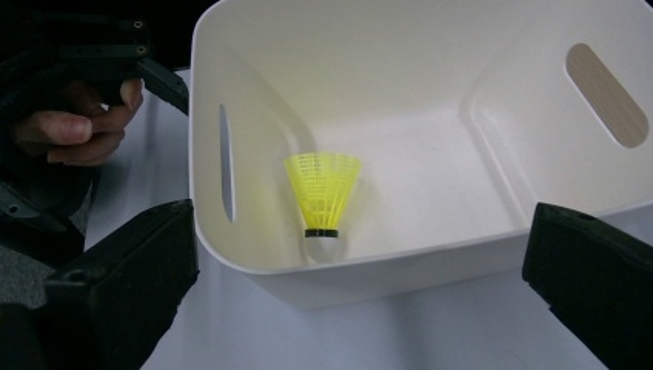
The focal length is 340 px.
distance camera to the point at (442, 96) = 329 millimeters.
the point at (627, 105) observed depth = 212 millimeters.
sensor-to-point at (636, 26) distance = 197 millimeters.
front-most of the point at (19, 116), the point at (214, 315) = The point at (19, 116).
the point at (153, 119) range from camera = 353 millimeters.
